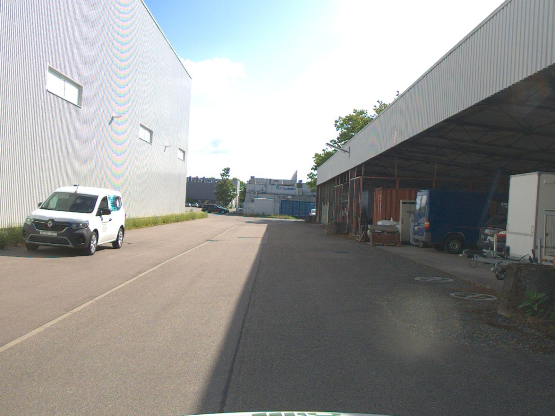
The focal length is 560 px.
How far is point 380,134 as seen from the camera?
24927mm

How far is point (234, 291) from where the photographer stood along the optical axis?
1017 cm

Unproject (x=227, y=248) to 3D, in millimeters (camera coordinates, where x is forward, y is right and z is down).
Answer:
(20459, -1828, 1421)

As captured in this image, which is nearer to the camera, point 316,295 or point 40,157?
point 316,295

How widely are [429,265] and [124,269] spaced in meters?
8.29

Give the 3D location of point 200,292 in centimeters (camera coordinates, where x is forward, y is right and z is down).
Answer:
(1003, -138, 144)

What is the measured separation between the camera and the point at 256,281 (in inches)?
458

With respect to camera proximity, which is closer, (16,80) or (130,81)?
(16,80)

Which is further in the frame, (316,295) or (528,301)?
(316,295)

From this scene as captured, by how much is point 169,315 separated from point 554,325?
5.19 metres

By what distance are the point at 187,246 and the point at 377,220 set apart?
12126 millimetres

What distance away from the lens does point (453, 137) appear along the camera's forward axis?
28734 millimetres

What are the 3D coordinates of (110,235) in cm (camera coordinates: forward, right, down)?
(1677, -503, 80)

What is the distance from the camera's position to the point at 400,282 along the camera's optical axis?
1213 cm

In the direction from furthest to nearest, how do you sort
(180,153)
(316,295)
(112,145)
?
(180,153) > (112,145) > (316,295)

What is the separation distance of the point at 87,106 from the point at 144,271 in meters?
17.7

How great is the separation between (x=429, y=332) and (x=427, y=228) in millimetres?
14254

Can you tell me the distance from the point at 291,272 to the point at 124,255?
552cm

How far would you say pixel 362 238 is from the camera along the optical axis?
27.1 meters

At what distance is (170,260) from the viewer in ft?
51.2

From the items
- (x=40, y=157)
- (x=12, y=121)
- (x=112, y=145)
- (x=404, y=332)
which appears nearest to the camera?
(x=404, y=332)

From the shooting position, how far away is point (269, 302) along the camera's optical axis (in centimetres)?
908

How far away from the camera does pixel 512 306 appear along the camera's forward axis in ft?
26.8
